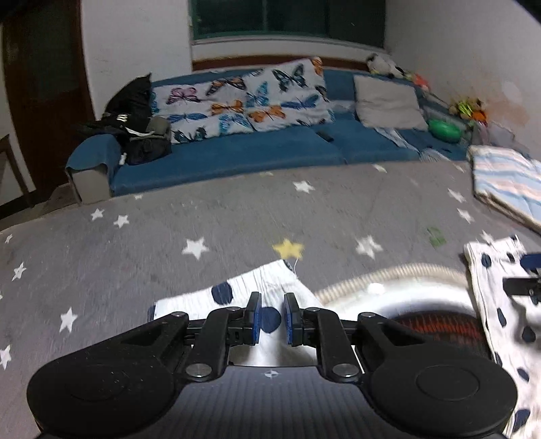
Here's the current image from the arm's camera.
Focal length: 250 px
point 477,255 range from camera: 0.20 m.
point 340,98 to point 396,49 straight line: 1.40 m.
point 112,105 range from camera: 1.24 m.
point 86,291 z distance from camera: 0.18 m.
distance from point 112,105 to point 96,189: 0.75 m.
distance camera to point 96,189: 0.94 m.
